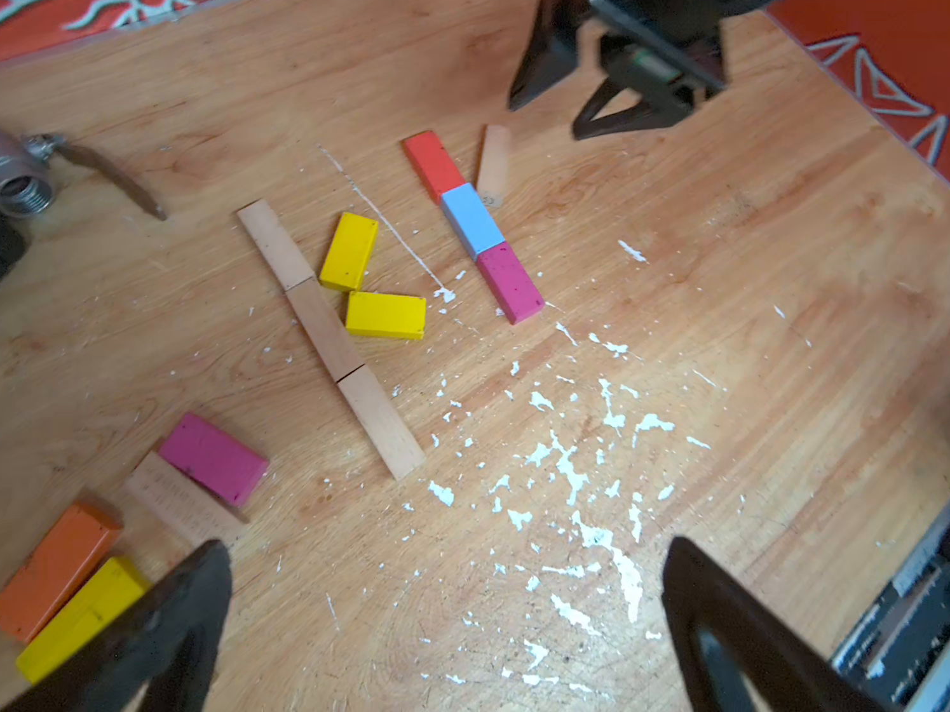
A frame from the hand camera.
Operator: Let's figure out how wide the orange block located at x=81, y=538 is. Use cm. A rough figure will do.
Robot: 3 centimeters or so.
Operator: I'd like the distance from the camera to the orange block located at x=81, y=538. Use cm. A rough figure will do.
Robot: Approximately 25 centimeters.
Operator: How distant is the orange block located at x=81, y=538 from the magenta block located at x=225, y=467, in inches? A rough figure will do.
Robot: Somewhere around 3 inches.
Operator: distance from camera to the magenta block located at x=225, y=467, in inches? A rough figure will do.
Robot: About 11 inches from the camera.
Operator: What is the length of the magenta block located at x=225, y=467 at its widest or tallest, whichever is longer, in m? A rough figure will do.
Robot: Looks like 0.06 meters.
